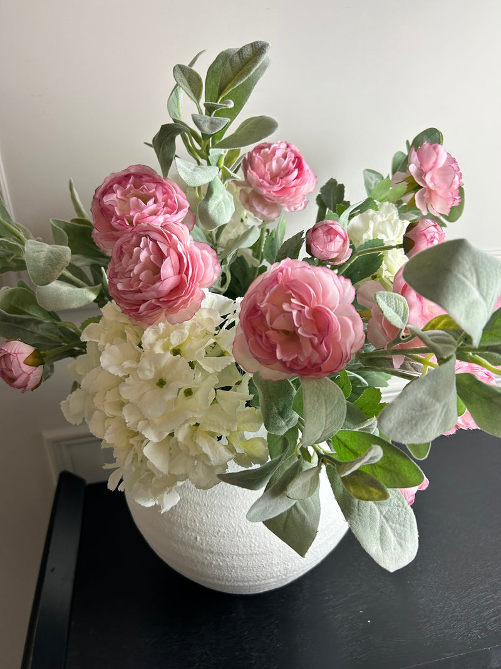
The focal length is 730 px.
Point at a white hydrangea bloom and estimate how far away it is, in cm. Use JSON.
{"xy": [168, 400], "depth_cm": 54.9}
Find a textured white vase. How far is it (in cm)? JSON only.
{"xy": [232, 538], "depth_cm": 68.1}
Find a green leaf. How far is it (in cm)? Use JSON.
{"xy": [379, 526], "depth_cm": 53.2}
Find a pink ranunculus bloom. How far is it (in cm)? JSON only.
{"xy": [297, 322], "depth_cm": 48.0}
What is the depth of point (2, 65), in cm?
76.3
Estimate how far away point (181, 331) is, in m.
0.564
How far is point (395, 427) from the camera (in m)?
0.442
